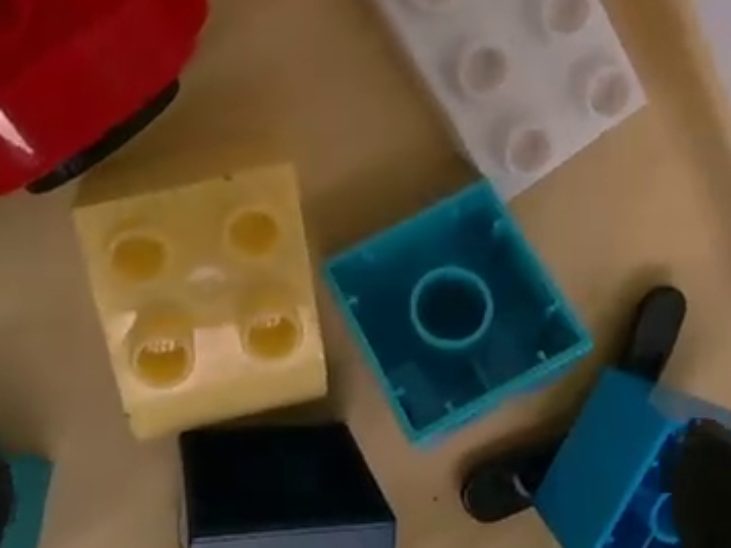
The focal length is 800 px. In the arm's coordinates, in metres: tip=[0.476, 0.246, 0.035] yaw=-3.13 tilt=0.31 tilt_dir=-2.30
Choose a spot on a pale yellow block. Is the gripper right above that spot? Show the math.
Pale yellow block: at (229, 359)
Spot straight below the gripper: (290, 348)
Error right in the picture ≈ -0.009 m
Error up in the picture ≈ -0.001 m
Picture right, in the arm's axes = (cos(yaw), sin(yaw)) = (cos(-3.13), sin(-3.13)) = (-1.000, -0.012)
Picture up, in the arm's axes = (-sin(yaw), cos(yaw)) = (0.012, -1.000)
Move = error right * picture right + error up * picture up = -0.009 * (-1.000, -0.012) + (-0.001) * (0.012, -1.000) = (0.009, 0.001) m
Target = tip + move = (0.476, 0.246) + (0.009, 0.001) = (0.485, 0.247) m
Length of the move = sqrt(0.009^2 + 0.001^2) = 0.009 m
Lined up (within 0.02 m)? 0.009 < 0.02, so yes
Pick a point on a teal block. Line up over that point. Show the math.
Teal block: at (461, 308)
Spot straight below the gripper: (290, 348)
Error right in the picture ≈ 0.030 m
Error up in the picture ≈ 0.003 m
Picture right, in the arm's axes = (cos(yaw), sin(yaw)) = (cos(-3.13), sin(-3.13)) = (-1.000, -0.012)
Picture up, in the arm's axes = (-sin(yaw), cos(yaw)) = (0.012, -1.000)
Move = error right * picture right + error up * picture up = 0.030 * (-1.000, -0.012) + 0.003 * (0.012, -1.000) = (-0.030, -0.003) m
Target = tip + move = (0.476, 0.246) + (-0.030, -0.003) = (0.446, 0.243) m
Length of the move = sqrt((-0.030)^2 + (-0.003)^2) = 0.030 m
Lined up to begin with (within 0.02 m)? 0.030 >= 0.02, so no
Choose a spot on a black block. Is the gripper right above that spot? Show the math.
Black block: at (288, 514)
Spot straight below the gripper: (290, 348)
Error right in the picture ≈ -0.001 m
Error up in the picture ≈ -0.026 m
Picture right, in the arm's axes = (cos(yaw), sin(yaw)) = (cos(-3.13), sin(-3.13)) = (-1.000, -0.012)
Picture up, in the arm's axes = (-sin(yaw), cos(yaw)) = (0.012, -1.000)
Move = error right * picture right + error up * picture up = -0.001 * (-1.000, -0.012) + (-0.026) * (0.012, -1.000) = (0.001, 0.026) m
Target = tip + move = (0.476, 0.246) + (0.001, 0.026) = (0.477, 0.272) m
Length of the move = sqrt(0.001^2 + 0.026^2) = 0.026 m
Lined up (within 0.02 m)? 0.026 >= 0.02, so no
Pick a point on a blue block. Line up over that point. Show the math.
Blue block: at (632, 475)
Spot straight below the gripper: (290, 348)
Error right in the picture ≈ 0.061 m
Error up in the picture ≈ -0.029 m
Picture right, in the arm's axes = (cos(yaw), sin(yaw)) = (cos(-3.13), sin(-3.13)) = (-1.000, -0.012)
Picture up, in the arm's axes = (-sin(yaw), cos(yaw)) = (0.012, -1.000)
Move = error right * picture right + error up * picture up = 0.061 * (-1.000, -0.012) + (-0.029) * (0.012, -1.000) = (-0.061, 0.028) m
Target = tip + move = (0.476, 0.246) + (-0.061, 0.028) = (0.415, 0.274) m
Length of the move = sqrt((-0.061)^2 + 0.028^2) = 0.067 m
Lined up to begin with (within 0.02 m)? 0.067 >= 0.02, so no
